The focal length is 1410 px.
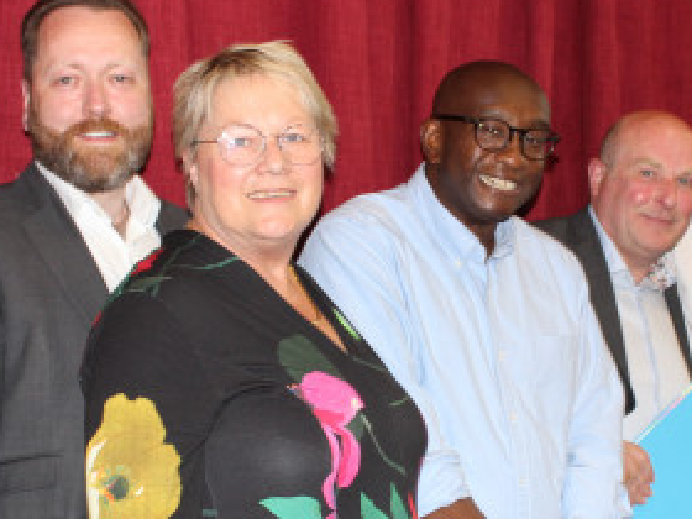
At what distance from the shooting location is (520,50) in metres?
3.77

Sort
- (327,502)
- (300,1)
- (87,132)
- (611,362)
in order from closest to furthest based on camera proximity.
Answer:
(327,502), (87,132), (611,362), (300,1)

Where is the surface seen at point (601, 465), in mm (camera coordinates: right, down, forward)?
(499, 402, 2723)

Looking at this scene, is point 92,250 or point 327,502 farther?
point 92,250

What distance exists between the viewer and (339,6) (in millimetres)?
3329

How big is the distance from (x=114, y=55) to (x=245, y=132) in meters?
0.47

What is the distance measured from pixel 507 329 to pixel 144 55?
0.84 meters

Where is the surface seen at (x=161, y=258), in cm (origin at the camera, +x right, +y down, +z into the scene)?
(-27, 0, 206)

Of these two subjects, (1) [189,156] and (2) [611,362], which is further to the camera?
(2) [611,362]

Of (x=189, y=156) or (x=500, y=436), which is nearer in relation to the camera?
(x=189, y=156)

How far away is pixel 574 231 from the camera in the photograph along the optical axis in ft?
10.5

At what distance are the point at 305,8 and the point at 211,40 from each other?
31cm

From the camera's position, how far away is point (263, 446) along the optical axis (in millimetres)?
1900

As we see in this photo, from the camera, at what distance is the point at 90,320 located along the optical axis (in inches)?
90.4

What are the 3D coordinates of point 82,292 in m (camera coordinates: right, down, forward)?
(-0.43, 0.05, 2.31)

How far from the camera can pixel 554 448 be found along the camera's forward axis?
2.67 m

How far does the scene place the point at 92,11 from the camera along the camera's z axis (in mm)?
2498

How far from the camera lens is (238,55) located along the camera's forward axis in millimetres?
2183

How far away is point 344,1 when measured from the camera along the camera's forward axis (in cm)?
333

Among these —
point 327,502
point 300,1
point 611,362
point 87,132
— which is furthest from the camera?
point 300,1

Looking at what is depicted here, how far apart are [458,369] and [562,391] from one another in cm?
25

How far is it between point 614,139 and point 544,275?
58 centimetres

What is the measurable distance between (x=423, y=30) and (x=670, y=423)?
1.17 m
